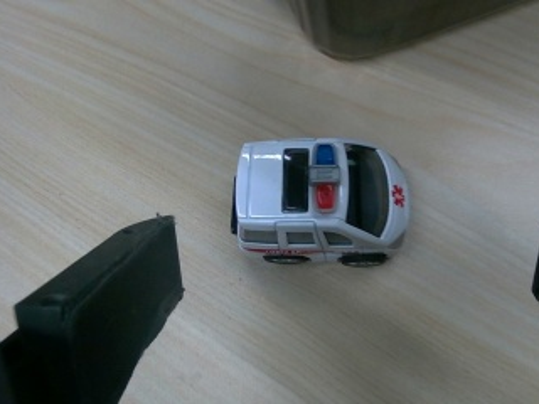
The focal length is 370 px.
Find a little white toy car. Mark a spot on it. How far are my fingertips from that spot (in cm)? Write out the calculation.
Where the fingertips would meet: pixel (353, 223), depth ≈ 11.2 cm
Little white toy car: pixel (320, 191), depth ≈ 10.8 cm
Forward = object depth − fingertip depth = 10.8 − 11.2 = -0.4 cm
Right of the fingertips ≈ -1.0 cm
Down from the fingertips ≈ -1.0 cm
Straight-line distance = √(forward² + right² + down²) = √((-0.4)² + (-1.0)² + (-1.0)²) = 1.5 cm
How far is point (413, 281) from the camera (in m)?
0.139
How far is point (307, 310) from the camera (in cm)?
13.8
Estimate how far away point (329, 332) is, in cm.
13.5
